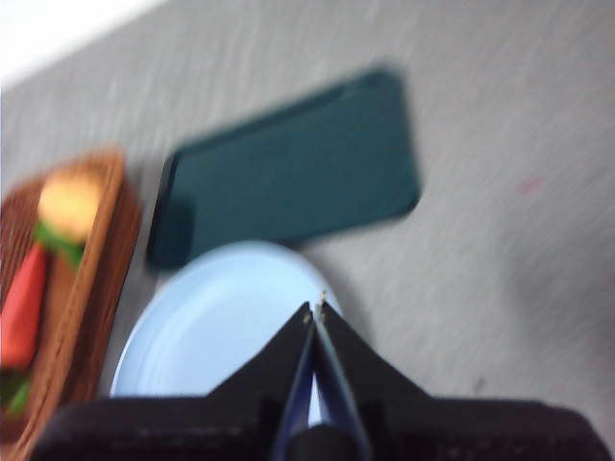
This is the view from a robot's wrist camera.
After spinning the image a full circle, would the blue plate at (212, 327) lie right or left of centre?
left
Which direction in the picture, right or left, would the carrot travel if it were pushed directly away from the gripper?
left
Does the left half of the photo contain more or less of the carrot than the right half?
more
A hand reaching in from which edge of the photo is more likely to knock the blue plate at (212, 327), right or left?
left
